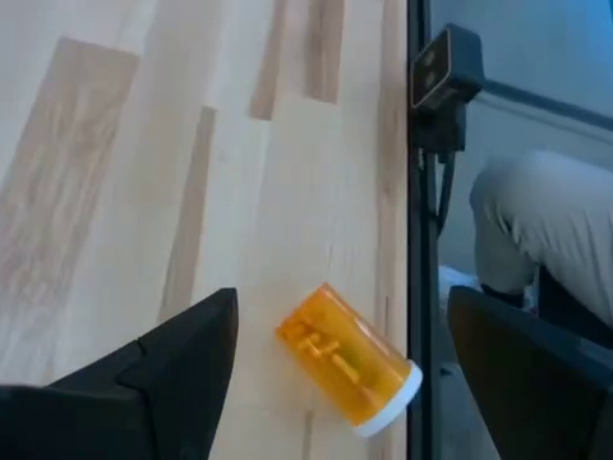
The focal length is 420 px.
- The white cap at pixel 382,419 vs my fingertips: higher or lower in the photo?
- lower
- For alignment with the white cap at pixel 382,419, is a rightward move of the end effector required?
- yes
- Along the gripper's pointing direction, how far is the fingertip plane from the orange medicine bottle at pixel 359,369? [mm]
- about 63 millimeters
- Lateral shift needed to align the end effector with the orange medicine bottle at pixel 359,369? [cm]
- right 1.5 centimeters
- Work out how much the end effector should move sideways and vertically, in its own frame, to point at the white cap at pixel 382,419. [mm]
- right 24 millimeters / down 87 millimeters
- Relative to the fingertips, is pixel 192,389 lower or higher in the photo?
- lower
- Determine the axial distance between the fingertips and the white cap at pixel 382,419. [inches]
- about 2.0 inches
